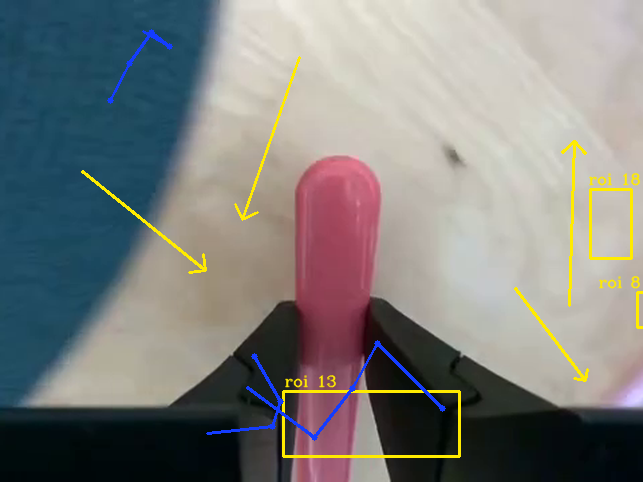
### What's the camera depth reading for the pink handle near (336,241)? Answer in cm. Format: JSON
{"estimate_cm": 9.8}

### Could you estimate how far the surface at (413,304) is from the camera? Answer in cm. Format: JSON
{"estimate_cm": 12.8}

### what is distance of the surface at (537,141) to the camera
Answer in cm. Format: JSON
{"estimate_cm": 12.6}

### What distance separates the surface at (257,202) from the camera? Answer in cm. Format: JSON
{"estimate_cm": 11.7}

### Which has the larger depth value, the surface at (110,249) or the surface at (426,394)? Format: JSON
{"estimate": "surface at (110,249)"}

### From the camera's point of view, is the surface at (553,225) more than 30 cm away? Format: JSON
{"estimate": false}

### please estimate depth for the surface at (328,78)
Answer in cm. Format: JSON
{"estimate_cm": 11.5}

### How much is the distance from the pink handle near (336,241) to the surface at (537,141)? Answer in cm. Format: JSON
{"estimate_cm": 6.9}

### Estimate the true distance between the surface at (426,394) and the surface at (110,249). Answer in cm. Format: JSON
{"estimate_cm": 8.6}

